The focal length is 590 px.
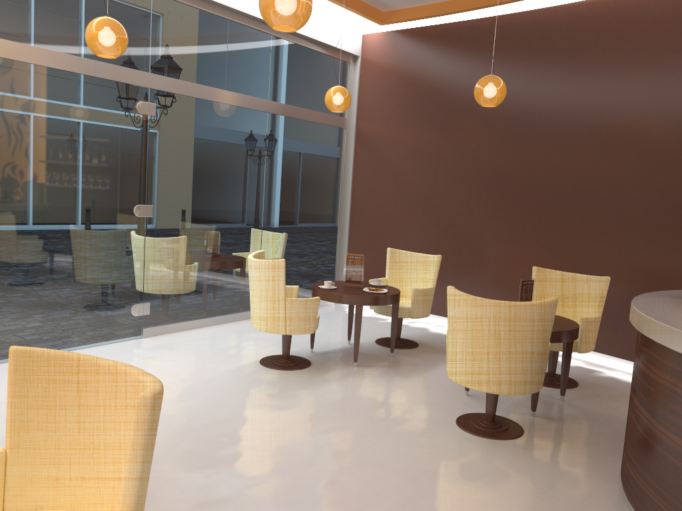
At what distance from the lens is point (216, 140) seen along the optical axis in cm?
649

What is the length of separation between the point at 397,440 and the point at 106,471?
2.30 meters

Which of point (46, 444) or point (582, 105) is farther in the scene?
point (582, 105)

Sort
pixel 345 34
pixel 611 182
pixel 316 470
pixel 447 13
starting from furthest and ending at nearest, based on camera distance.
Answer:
1. pixel 345 34
2. pixel 447 13
3. pixel 611 182
4. pixel 316 470

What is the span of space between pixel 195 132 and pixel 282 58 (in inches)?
63.9

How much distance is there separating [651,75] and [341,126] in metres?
3.87

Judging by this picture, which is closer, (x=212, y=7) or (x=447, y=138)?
(x=212, y=7)

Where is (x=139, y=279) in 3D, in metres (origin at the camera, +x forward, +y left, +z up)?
(5.92, 2.02, -0.24)

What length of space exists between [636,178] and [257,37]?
14.3ft

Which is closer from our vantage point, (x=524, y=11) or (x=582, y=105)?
(x=582, y=105)

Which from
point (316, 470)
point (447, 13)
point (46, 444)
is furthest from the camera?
point (447, 13)

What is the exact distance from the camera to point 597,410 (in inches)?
187

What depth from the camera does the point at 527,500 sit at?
324 centimetres

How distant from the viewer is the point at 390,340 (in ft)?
19.5

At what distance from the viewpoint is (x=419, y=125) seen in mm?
7705

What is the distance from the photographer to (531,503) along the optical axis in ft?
10.5

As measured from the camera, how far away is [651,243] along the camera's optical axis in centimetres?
580

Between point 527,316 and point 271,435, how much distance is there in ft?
6.02

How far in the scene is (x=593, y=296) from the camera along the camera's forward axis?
5.44 m

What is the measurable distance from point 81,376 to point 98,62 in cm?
412

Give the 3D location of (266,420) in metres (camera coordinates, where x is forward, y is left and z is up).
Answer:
(4.11, 0.52, -1.15)

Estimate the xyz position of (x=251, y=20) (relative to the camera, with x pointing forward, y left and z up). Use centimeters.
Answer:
(667, 101, 266)

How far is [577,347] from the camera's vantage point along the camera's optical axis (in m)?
5.16
